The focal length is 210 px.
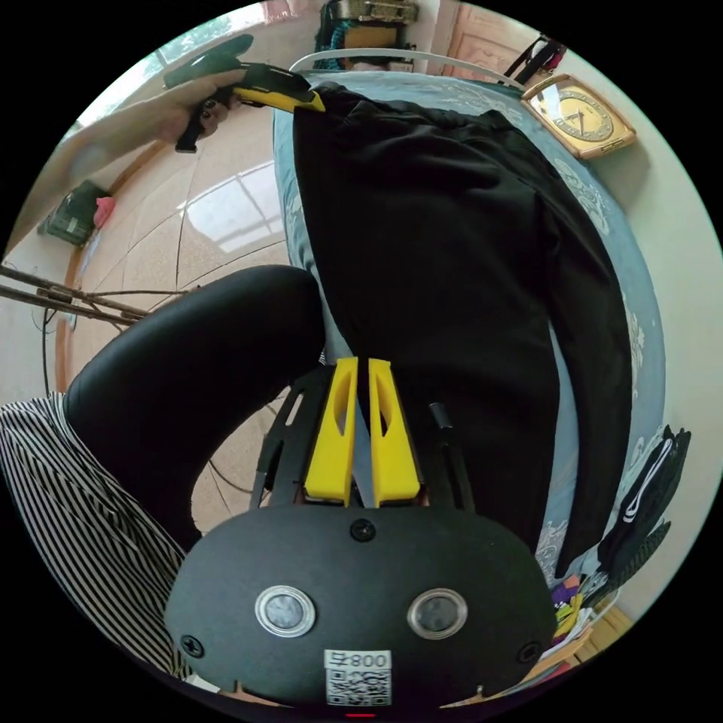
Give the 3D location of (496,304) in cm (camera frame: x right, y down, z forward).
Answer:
(13.1, -6.3, 18.0)

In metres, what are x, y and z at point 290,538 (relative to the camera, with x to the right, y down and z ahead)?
(-0.019, 0.042, 0.041)

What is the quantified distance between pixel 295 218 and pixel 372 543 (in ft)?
0.913

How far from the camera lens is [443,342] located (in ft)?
0.577

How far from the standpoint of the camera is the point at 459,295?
178mm

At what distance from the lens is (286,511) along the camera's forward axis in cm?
4.6

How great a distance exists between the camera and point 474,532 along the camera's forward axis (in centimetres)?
4.1

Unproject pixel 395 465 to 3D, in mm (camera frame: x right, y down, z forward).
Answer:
(10, 33, 67)

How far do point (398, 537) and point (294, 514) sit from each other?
27 mm

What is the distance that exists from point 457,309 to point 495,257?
0.083m

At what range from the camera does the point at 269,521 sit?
4.4 centimetres

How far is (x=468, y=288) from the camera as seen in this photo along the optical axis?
0.585 ft

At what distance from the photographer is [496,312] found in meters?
0.180

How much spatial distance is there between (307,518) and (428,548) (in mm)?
32

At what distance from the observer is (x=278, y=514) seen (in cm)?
4.6

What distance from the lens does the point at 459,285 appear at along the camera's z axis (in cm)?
17.8
